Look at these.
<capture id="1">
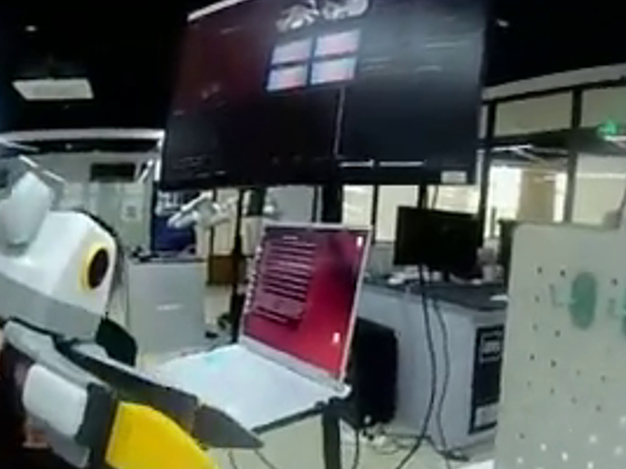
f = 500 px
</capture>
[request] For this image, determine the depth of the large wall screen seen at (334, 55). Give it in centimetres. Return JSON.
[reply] {"answer_cm": 70.2}
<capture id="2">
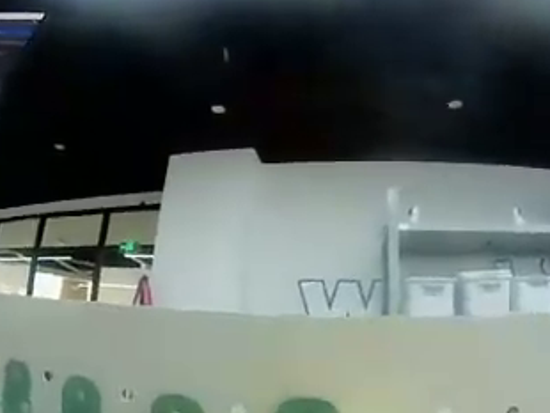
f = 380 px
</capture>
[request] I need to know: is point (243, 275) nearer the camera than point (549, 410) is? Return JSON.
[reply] {"answer": false}
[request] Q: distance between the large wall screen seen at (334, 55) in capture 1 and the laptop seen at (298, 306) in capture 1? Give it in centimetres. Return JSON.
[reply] {"answer_cm": 40.4}
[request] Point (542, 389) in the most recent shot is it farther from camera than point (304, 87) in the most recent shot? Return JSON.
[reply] {"answer": false}
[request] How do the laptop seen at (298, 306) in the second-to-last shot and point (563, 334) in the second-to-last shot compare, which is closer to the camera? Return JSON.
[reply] {"answer": "point (563, 334) in the second-to-last shot"}
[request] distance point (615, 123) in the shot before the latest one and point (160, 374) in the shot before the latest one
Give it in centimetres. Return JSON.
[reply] {"answer_cm": 371.5}
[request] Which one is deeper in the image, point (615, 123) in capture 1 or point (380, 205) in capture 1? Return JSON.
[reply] {"answer": "point (380, 205) in capture 1"}
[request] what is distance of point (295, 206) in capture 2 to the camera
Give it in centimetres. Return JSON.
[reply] {"answer_cm": 289.3}
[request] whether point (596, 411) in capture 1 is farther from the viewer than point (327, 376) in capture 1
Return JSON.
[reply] {"answer": false}
